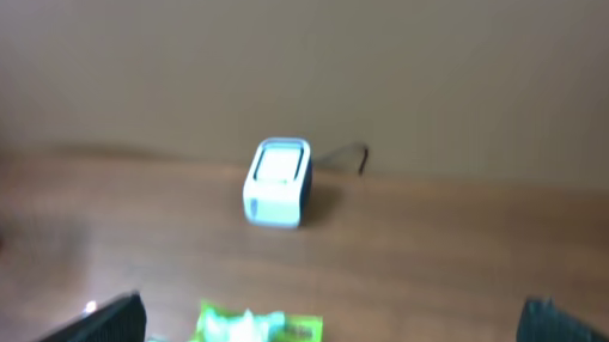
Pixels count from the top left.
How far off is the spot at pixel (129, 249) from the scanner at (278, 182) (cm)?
24 cm
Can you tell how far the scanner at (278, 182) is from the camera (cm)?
59 cm
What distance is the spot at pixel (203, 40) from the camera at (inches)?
26 in
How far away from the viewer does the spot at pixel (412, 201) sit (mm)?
614 mm
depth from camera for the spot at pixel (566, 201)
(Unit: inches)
22 in
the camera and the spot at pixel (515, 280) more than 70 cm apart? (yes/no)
no
